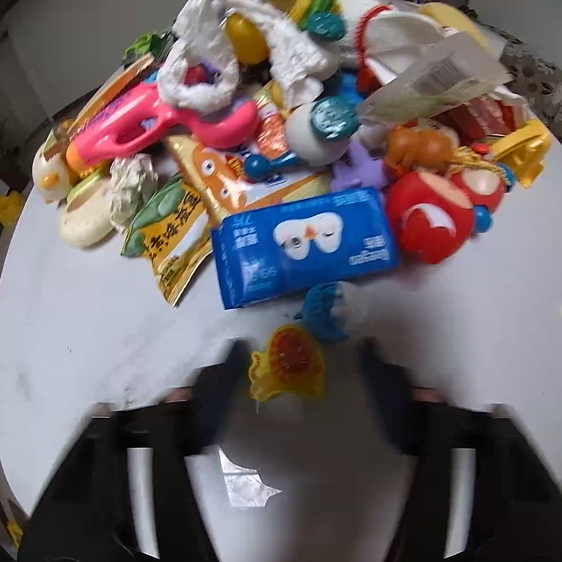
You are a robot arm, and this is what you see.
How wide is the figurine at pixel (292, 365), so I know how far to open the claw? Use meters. About 0.031 meters across.
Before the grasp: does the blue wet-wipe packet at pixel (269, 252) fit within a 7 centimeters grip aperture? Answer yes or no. Yes.
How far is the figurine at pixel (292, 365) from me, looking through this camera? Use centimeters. Roughly 10.0 centimeters.
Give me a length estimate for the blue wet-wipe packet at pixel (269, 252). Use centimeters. close to 8.1 centimeters
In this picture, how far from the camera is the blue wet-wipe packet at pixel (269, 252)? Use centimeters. That's 11.2 centimeters.
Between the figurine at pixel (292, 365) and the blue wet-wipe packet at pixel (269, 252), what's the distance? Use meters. Just about 0.048 meters.
